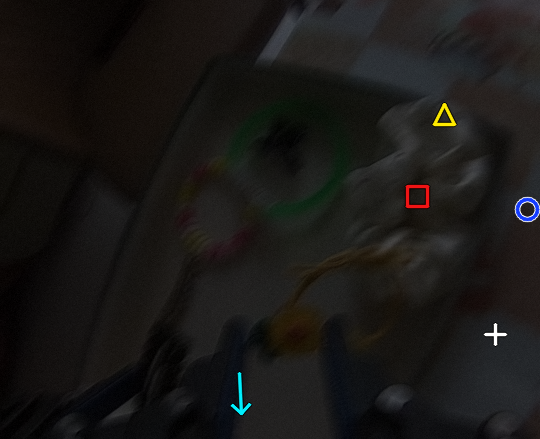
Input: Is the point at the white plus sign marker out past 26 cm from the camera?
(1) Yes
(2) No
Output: 2
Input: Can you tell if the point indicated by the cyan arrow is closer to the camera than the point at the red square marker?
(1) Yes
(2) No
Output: 2
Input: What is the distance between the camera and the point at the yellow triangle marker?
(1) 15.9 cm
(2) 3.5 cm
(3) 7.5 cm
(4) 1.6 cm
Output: 1
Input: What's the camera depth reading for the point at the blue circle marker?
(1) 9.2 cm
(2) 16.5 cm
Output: 2
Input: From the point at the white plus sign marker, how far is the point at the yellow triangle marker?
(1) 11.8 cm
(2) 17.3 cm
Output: 1
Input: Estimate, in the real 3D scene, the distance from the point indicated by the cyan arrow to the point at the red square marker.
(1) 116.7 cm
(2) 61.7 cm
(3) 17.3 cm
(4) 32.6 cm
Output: 3
